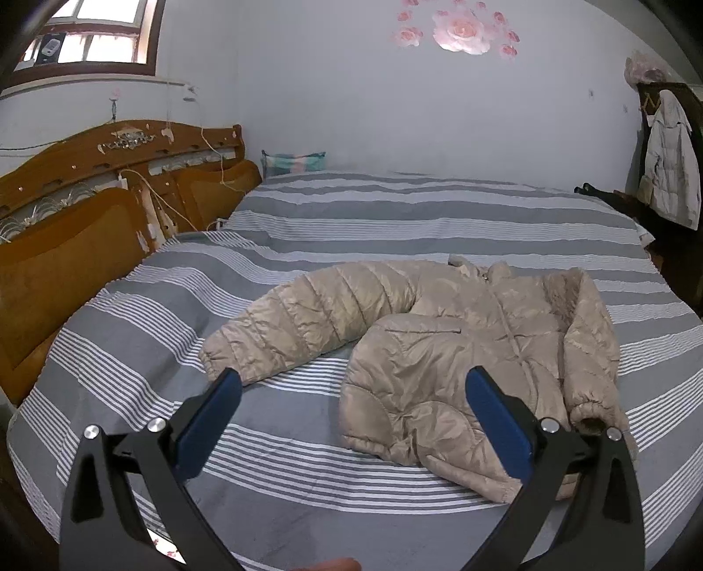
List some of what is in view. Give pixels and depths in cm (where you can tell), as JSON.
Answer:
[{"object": "grey striped bed", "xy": [395, 228], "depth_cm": 98.4}, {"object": "beige puffer jacket", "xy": [439, 351], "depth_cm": 31.9}, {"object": "wooden headboard", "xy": [88, 211]}]

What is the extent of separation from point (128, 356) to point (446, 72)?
1.87 metres

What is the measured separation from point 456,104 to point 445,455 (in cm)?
168.3

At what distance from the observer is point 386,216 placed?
1016 mm

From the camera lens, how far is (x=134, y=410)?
29.1 cm

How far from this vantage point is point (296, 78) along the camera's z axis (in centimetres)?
127.1

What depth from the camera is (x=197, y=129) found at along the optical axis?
1085 mm

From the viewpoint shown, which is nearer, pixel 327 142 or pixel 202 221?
pixel 202 221

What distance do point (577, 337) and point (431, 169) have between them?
4.580 ft

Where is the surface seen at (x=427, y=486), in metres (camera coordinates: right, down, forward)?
(0.085, 0.227, 0.241)

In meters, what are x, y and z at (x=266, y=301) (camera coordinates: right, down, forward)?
(-0.162, 0.024, 0.490)

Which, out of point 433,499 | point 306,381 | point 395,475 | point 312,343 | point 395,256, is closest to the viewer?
point 433,499

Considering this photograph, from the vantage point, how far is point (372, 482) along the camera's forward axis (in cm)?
25.2

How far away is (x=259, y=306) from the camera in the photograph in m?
0.48

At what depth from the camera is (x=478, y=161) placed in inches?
53.89

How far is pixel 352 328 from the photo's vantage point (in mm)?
499

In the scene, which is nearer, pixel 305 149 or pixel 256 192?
pixel 256 192

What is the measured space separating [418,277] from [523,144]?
1421mm
